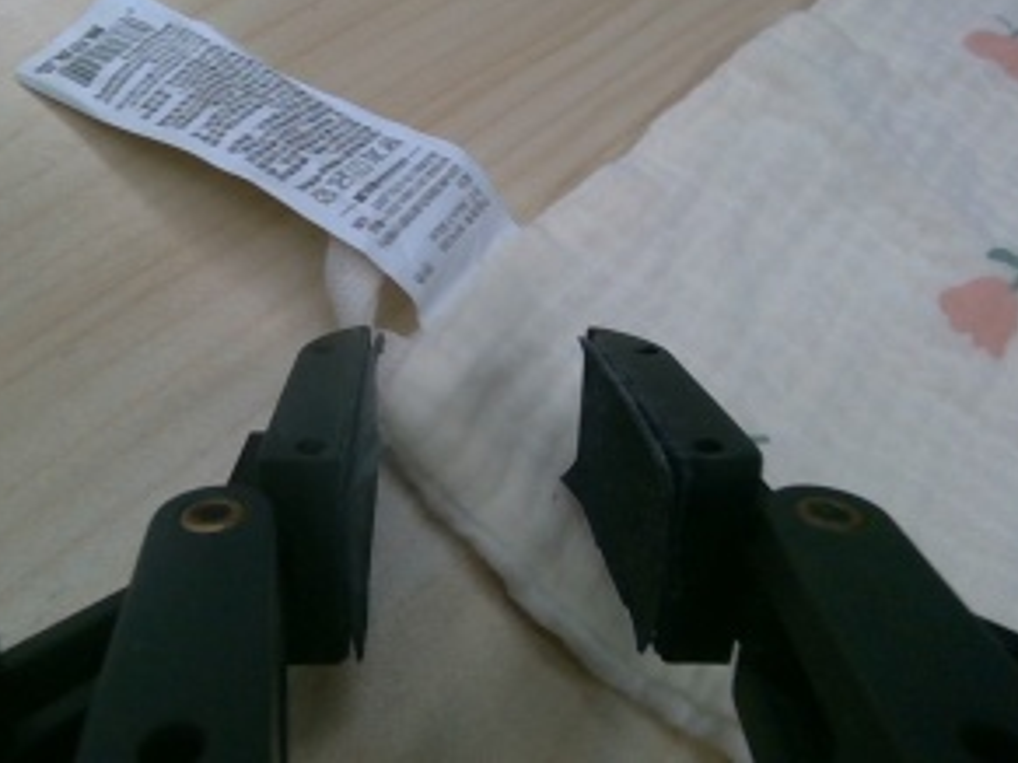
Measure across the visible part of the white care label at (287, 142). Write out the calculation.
True size: about 8.9 cm
Opposite edges: (77, 22), (481, 254)
Size in pixels = sqrt((481 - 77)^2 + (254 - 22)^2) = 466 px
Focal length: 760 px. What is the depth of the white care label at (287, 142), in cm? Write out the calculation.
Distance = focal length * true size / size in pixels = 760 * 8.9 / 466 = 14.5 cm
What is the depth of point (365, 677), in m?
0.100
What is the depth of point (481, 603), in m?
0.106
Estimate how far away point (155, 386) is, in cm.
11.3
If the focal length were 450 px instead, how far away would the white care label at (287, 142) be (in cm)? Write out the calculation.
Distance = focal length * true size / size in pixels = 450 * 8.9 / 466 = 8.6 cm
